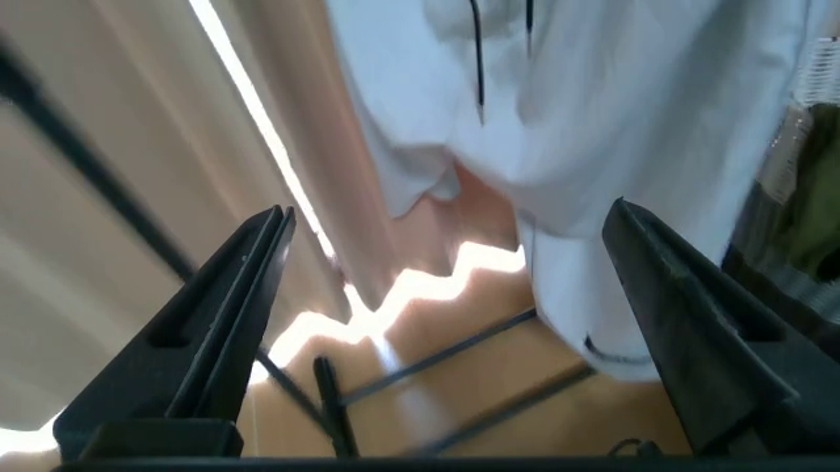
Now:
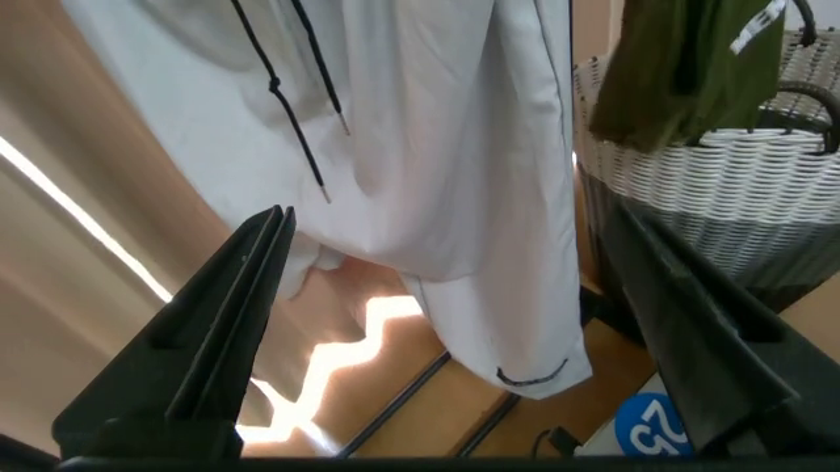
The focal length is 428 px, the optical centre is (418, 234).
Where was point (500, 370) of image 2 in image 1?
[589, 338]
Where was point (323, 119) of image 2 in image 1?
[499, 40]
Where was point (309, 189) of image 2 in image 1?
[465, 108]
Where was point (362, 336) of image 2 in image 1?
[449, 274]
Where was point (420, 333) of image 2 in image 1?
[504, 287]
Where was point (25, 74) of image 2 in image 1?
out of view
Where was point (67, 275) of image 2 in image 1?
[227, 143]
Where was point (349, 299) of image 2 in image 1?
[447, 236]
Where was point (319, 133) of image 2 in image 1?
[494, 52]
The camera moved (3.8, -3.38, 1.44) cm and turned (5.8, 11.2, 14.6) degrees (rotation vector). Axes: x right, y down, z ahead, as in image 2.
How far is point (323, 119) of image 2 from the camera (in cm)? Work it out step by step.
Match in image 1: (499, 40)
Lens distortion: small
With the camera's turn undone = (499, 40) rotated by (-5.8, -11.2, -14.6) degrees = (370, 88)
Shift in x = 370 - 323 = 47 px
Pixels from centre = 370 - 418 = -48 px
Depth = (focal length * move right - pixels from centre * move ahead) / shift = (428 * 3.8 - (-48) * 1.44) / 47 = (1626.4 - (-69.12)) / 47 = 1695.52 / 47 = 36.1 cm
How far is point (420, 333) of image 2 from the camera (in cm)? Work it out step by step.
Match in image 1: (504, 287)
Lens distortion: small
With the camera's turn undone = (504, 287) rotated by (-5.8, -11.2, -14.6) degrees = (437, 317)
Shift in x = 437 - 420 = 17 px
Pixels from centre = 437 - 418 = 19 px
Depth = (focal length * move right - pixels from centre * move ahead) / shift = (428 * 3.8 - 19 * 1.44) / 17 = (1626.4 - 27.36) / 17 = 1599.04 / 17 = 94.1 cm
